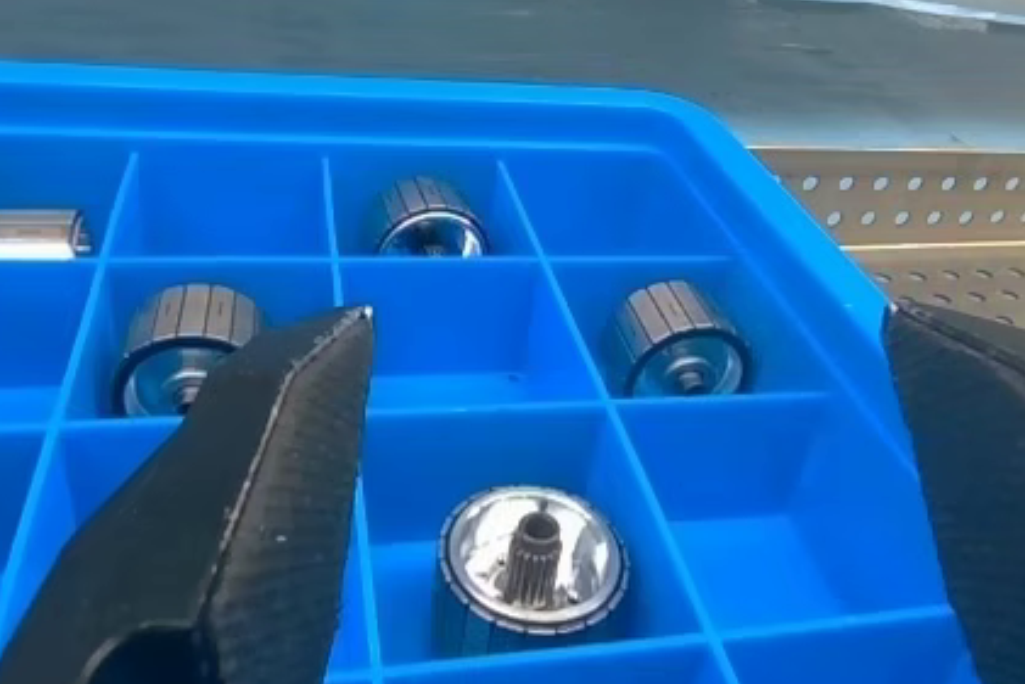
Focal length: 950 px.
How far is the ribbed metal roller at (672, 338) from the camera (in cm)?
22.7
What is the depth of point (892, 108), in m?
0.496
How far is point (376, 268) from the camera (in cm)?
22.4
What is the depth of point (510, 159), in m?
0.282
